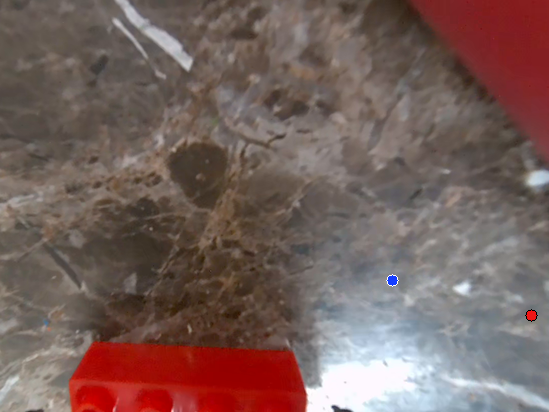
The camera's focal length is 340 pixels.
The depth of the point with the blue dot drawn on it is 10.6 centimetres.
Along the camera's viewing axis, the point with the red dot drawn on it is 11.4 centimetres out.
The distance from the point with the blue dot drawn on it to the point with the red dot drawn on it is 3.9 centimetres.
